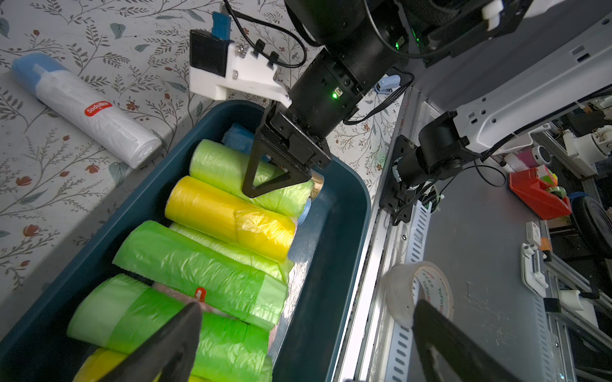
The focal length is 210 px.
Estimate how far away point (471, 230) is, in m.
0.497
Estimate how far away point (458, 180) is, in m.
0.547
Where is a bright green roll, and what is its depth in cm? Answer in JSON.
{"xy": [156, 252], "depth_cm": 18.1}
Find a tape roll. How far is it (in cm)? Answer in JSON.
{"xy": [404, 275], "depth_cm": 33.5}
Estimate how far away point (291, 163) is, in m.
0.199
